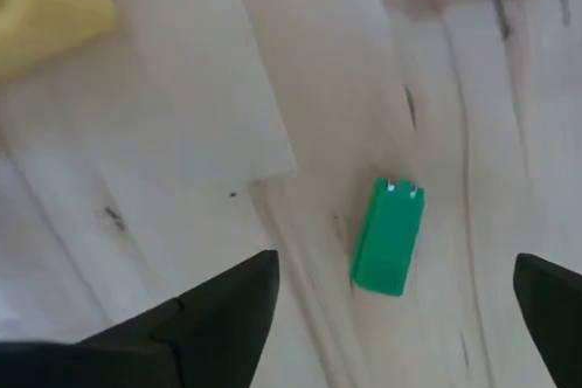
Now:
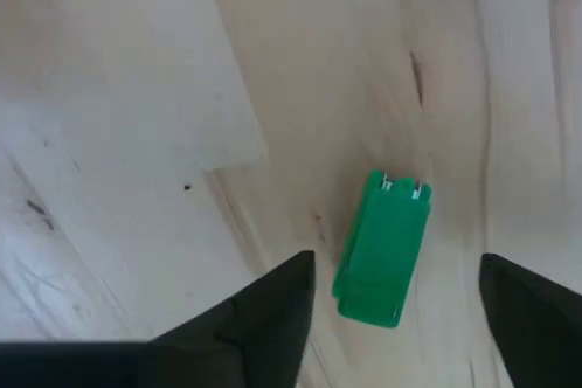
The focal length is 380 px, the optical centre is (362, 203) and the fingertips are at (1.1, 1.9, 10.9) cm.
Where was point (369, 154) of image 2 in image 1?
[375, 166]
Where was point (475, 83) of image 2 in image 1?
[454, 110]
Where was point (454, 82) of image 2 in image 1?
[438, 110]
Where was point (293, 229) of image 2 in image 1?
[316, 227]
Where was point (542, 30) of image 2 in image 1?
[503, 72]
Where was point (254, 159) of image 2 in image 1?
[286, 172]
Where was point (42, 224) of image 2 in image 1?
[115, 227]
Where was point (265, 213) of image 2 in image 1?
[294, 214]
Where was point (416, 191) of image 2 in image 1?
[413, 192]
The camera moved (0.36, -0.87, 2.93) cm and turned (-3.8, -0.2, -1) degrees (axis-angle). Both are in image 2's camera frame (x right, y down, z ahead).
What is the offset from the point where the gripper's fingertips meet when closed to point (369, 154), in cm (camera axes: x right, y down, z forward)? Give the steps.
In image 1: (375, 166)
Lens distortion: small, but the shift is too small to rely on once the turn is undone
Estimated depth ≈ 10.3 cm
Right of the camera = (x - centre x) · depth / focal length = (369 - 362) · 10.3 / 380 = 0.2 cm
Down from the camera = (y - centre y) · depth / focal length = (154 - 203) · 10.3 / 380 = -1.3 cm
From the fingertips = (right, down, depth) - fingertips = (0.2, -1.3, 10.3) - (1.1, 1.9, 10.9) = (-0.9, -3.2, -0.6) cm
Is that point where the fingertips would close? no
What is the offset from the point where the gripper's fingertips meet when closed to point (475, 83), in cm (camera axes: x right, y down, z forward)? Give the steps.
In image 1: (454, 110)
Lens distortion: small
With the camera's turn undone = (454, 110) rotated by (3.8, 0.2, 1) degrees = (459, 84)
Parallax in x = 459 - 475 = -16 px
Pixels from centre = 459 - 362 = 97 px
Depth = (focal length · move right - pixels from centre · move ahead) / parallax = (380 · 0.36 - 97 · 2.93) / (-16) = (136.8 - 284.21) / (-16) = -147.41 / (-16) = 9.2 cm
Right of the camera = (x - centre x) · depth / focal length = (475 - 362) · 9.2 / 380 = 2.7 cm
Down from the camera = (y - centre y) · depth / focal length = (83 - 203) · 9.2 / 380 = -2.9 cm
From the fingertips = (right, down, depth) - fingertips = (2.7, -2.9, 9.2) - (1.1, 1.9, 10.9) = (1.6, -4.8, -1.7) cm
Is that point where the fingertips would close? no
